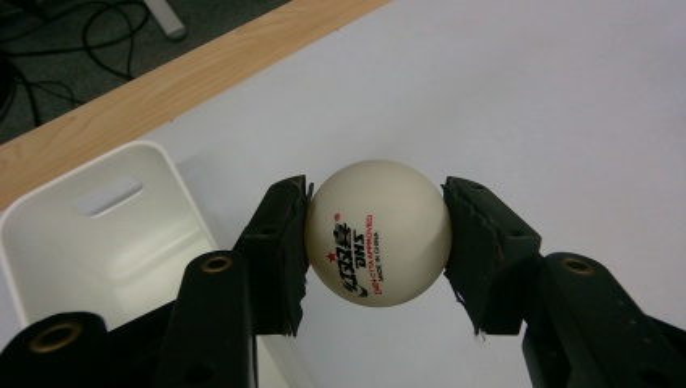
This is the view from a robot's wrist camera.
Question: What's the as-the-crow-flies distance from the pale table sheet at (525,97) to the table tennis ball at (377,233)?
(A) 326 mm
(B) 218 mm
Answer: (A)

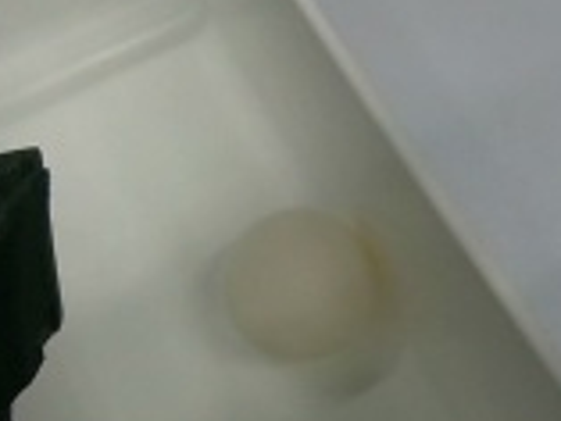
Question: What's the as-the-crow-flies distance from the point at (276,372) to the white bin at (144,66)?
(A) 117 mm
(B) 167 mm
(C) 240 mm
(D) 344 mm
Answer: (A)

